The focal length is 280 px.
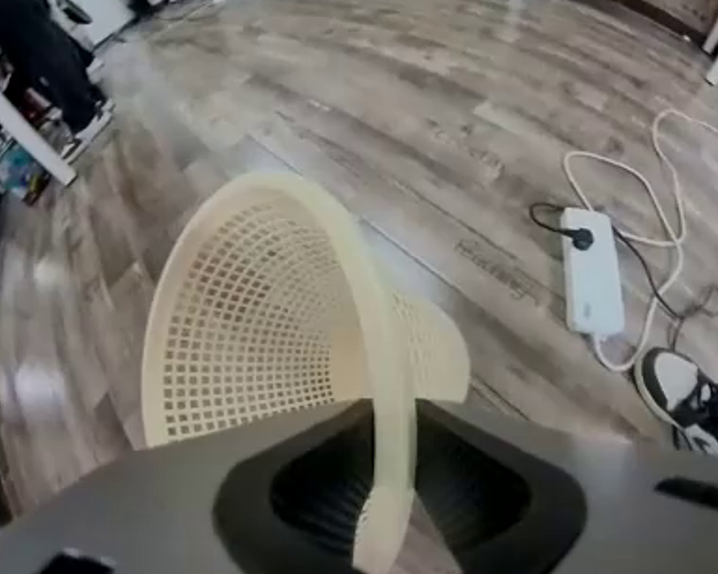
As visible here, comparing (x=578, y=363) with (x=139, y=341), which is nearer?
(x=578, y=363)

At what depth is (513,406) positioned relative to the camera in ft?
1.142

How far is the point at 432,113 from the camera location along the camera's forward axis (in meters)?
0.584

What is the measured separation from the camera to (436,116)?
1.893ft

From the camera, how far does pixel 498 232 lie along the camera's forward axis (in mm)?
447

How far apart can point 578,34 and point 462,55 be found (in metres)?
0.636

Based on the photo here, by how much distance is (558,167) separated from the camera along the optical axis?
0.474 metres

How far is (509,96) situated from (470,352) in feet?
2.166

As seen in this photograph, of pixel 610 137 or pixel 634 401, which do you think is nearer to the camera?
pixel 634 401

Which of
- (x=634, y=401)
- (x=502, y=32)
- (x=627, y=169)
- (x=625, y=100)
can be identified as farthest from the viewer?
(x=502, y=32)

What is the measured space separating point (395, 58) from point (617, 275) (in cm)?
83.9

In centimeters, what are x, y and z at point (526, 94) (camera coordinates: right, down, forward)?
(43.2, -50.9, 57.0)

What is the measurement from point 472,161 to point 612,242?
0.310 meters

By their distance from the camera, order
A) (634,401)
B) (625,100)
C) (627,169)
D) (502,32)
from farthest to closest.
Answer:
1. (502,32)
2. (625,100)
3. (627,169)
4. (634,401)

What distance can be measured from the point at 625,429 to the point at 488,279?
1.064ft

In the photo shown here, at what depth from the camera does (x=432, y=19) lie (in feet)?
2.652

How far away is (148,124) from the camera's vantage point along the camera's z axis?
0.819m

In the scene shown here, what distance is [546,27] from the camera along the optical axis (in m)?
0.716

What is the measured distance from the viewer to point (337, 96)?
2.182 ft

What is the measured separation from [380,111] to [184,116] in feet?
2.195

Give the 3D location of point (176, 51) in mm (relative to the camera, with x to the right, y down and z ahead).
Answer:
(-1060, -1277, 1151)

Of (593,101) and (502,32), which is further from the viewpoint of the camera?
(502,32)

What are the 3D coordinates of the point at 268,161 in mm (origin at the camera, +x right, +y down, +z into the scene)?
(-212, -282, 602)
